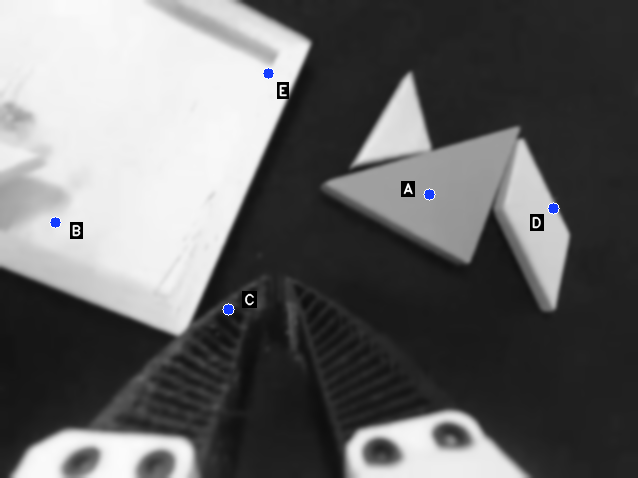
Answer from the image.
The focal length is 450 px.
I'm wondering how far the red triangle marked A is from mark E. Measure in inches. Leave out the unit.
3.2

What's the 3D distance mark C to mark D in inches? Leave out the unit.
6.2

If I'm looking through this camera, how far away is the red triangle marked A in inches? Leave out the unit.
7.3

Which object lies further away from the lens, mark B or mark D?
mark D

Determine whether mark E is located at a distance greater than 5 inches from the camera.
yes

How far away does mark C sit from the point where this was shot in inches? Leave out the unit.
4.6

